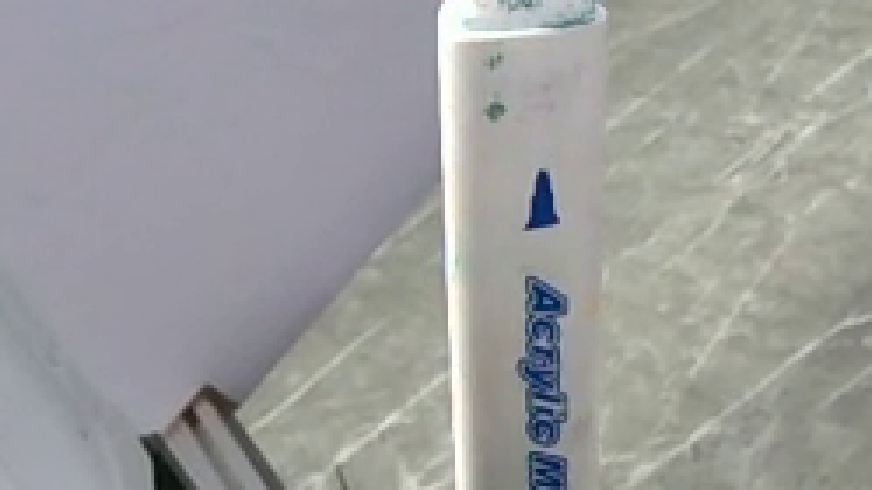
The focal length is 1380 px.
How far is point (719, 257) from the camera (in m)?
0.600
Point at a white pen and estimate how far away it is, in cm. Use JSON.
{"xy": [520, 29], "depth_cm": 10.1}
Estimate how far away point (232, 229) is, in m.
0.792
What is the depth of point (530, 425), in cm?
11.8
